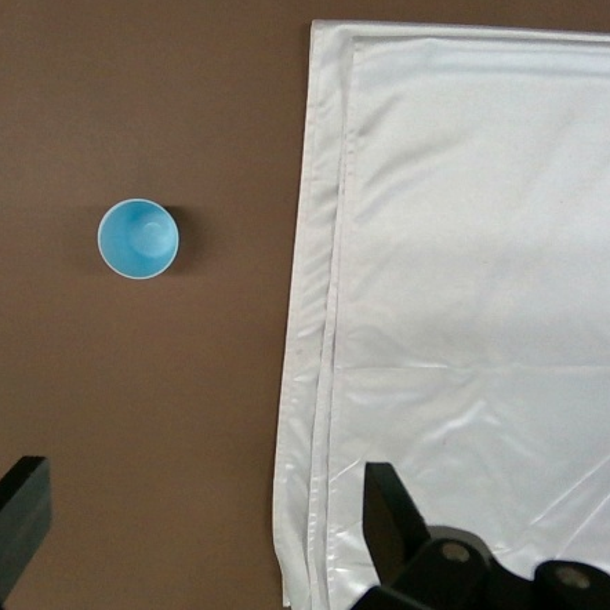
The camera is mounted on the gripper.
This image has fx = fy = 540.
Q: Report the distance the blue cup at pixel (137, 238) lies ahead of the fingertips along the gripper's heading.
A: Around 42.8 cm.
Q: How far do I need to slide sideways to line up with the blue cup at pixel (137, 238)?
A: Left 10.4 cm.
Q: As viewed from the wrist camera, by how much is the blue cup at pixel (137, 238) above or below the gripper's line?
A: Up 7.6 cm.
